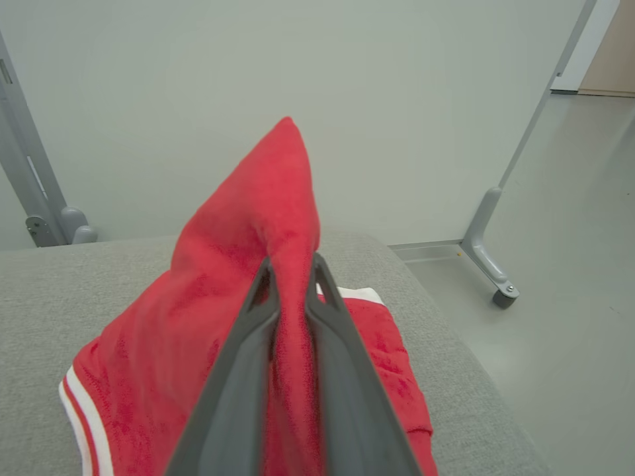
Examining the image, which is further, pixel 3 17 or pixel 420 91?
pixel 420 91

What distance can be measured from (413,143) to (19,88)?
73.8 centimetres

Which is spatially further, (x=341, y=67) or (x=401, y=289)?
(x=341, y=67)

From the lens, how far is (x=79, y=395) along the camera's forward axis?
0.187 meters

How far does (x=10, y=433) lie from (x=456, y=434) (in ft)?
0.968

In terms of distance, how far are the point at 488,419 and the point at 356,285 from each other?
0.501 ft

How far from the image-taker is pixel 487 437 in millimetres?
242

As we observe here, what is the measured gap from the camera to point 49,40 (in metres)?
0.428

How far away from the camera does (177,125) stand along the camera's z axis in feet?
1.846

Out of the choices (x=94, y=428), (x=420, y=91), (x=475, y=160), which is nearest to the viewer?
(x=94, y=428)

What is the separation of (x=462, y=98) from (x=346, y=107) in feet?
0.854

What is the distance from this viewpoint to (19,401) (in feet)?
0.629

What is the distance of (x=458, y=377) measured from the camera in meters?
0.276

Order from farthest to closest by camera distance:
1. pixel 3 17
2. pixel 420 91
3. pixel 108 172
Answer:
pixel 420 91 → pixel 108 172 → pixel 3 17

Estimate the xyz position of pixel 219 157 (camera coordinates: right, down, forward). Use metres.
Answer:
(-0.193, -0.158, 0.623)

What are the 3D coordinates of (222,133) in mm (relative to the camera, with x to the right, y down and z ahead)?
(-179, -197, 598)

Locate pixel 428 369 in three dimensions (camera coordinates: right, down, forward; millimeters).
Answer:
(89, 108, 278)

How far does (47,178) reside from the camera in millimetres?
537

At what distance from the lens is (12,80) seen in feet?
1.431

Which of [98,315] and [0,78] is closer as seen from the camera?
[98,315]

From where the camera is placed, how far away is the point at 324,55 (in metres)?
0.576

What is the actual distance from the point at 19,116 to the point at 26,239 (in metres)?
0.255

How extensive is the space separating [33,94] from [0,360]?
45.8 cm
